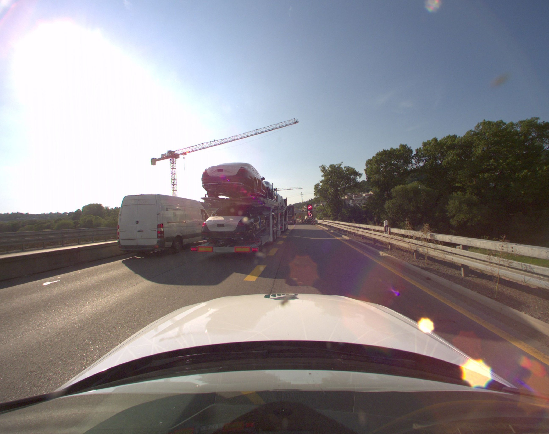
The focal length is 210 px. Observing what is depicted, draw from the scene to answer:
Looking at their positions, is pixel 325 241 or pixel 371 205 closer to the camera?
pixel 325 241

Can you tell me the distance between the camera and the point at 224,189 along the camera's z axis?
808 cm

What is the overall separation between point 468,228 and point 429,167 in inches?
810

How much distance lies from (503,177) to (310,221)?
169ft

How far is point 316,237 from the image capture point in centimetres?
1450

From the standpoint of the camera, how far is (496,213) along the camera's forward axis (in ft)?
171

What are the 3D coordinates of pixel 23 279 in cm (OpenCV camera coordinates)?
(-687, 169, 554)

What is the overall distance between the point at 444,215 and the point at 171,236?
6423 centimetres

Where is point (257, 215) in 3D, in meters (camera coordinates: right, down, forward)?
(-0.93, 0.00, 9.08)

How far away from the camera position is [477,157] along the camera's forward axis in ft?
170

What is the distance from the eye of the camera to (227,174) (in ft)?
22.8

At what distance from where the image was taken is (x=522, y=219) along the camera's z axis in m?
47.4

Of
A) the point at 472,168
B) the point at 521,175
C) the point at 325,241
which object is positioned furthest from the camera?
the point at 472,168

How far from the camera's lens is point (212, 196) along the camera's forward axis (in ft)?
26.5

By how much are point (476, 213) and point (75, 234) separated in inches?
2656

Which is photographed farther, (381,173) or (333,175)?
(333,175)

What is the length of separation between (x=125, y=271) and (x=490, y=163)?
72734 mm

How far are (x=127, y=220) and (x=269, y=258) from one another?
18.2ft

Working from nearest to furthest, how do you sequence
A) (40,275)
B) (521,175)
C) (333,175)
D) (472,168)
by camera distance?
(40,275) < (521,175) < (472,168) < (333,175)

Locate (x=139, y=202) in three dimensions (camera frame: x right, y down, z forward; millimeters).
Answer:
(-5266, -504, 7765)

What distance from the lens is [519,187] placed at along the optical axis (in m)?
46.8

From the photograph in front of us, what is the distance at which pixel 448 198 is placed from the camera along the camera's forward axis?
2346 inches

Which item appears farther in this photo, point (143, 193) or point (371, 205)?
point (371, 205)
